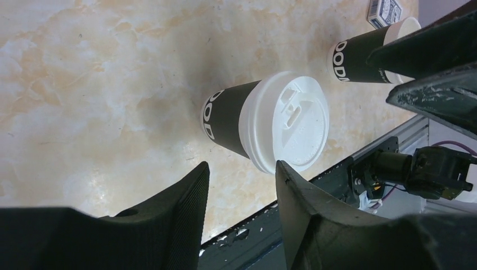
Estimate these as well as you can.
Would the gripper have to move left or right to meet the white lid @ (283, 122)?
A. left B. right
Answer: B.
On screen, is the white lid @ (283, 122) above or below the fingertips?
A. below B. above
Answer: B.
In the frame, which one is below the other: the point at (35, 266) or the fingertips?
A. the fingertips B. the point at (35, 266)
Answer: B.
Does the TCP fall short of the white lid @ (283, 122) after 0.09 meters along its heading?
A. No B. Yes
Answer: A.
